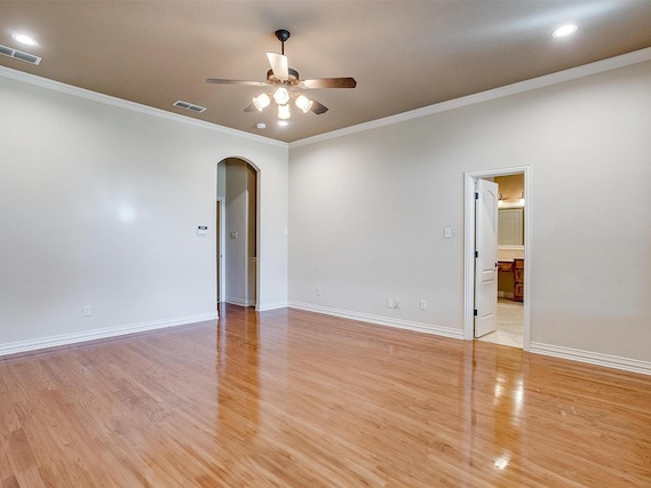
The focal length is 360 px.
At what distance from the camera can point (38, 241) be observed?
4200 mm

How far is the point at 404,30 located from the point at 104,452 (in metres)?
3.87

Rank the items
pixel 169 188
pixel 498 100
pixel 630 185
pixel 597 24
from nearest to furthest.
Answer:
pixel 597 24 → pixel 630 185 → pixel 498 100 → pixel 169 188

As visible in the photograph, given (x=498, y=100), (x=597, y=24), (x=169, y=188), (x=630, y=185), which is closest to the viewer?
(x=597, y=24)

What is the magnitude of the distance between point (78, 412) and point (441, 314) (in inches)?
162

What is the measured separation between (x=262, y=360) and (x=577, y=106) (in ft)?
14.3

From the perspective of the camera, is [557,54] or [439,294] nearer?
[557,54]

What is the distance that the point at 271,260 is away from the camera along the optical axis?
265 inches

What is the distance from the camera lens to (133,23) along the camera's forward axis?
3054 millimetres

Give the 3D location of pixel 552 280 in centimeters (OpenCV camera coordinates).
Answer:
(255, 41, 402)

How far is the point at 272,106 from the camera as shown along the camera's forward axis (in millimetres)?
4911

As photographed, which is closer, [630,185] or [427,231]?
[630,185]

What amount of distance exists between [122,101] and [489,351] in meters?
5.67

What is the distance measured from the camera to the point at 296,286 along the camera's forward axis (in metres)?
6.82

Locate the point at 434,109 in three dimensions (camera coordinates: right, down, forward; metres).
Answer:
(1.50, -1.86, 4.93)

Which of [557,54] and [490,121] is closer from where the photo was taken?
[557,54]

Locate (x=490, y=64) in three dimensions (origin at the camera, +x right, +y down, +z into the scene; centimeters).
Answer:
(172, -187, 372)

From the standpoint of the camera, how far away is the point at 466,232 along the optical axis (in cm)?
467

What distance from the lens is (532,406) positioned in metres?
2.85

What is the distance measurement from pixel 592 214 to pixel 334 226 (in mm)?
3608

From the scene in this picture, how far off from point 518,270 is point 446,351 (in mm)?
3971

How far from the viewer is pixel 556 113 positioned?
397 cm

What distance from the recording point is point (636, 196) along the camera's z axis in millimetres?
3530
